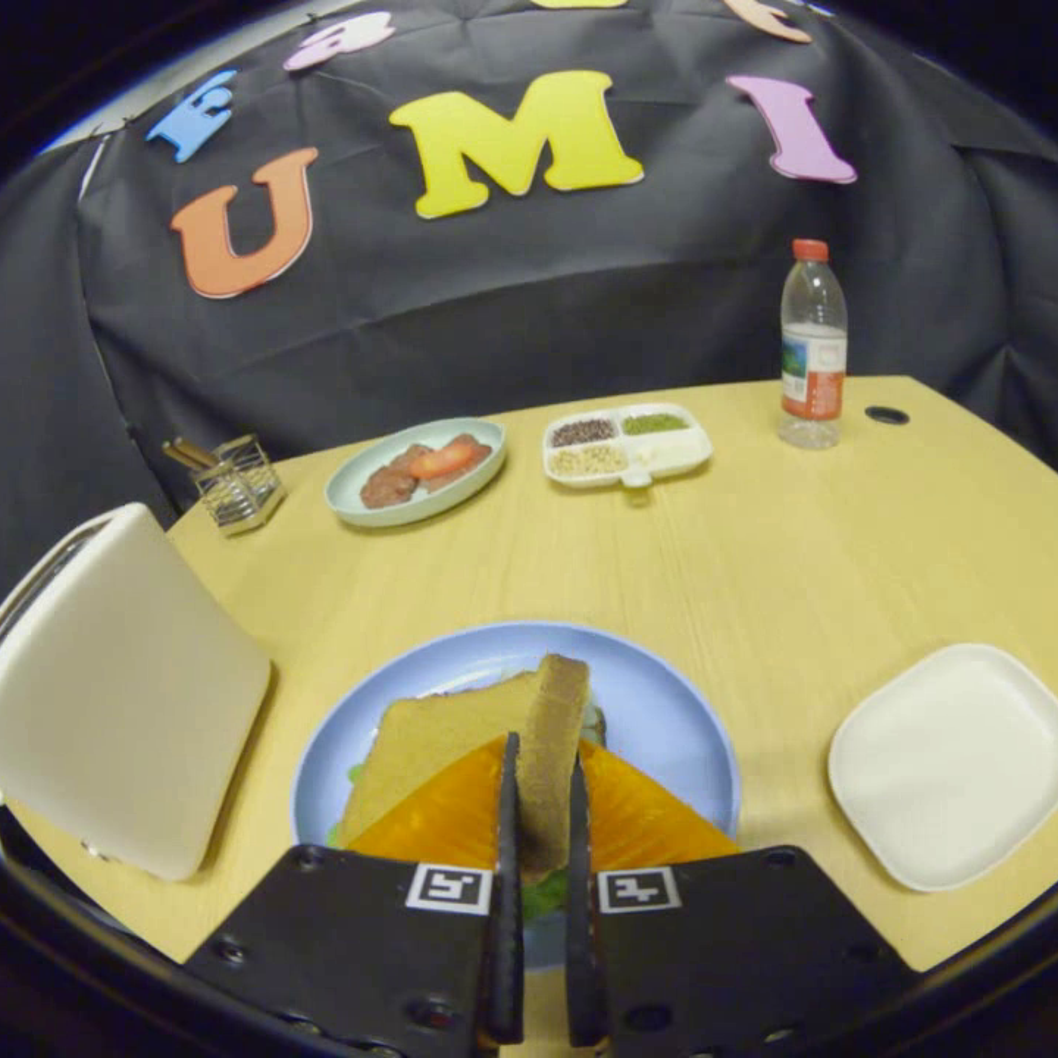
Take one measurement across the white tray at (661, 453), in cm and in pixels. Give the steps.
Physical size ≈ 17.4 cm
Opposite edges: (542, 445), (710, 445)
Size in pixels = 710 - 542 = 168 px
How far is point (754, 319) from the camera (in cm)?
65.6
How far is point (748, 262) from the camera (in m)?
0.591
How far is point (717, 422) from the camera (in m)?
0.509
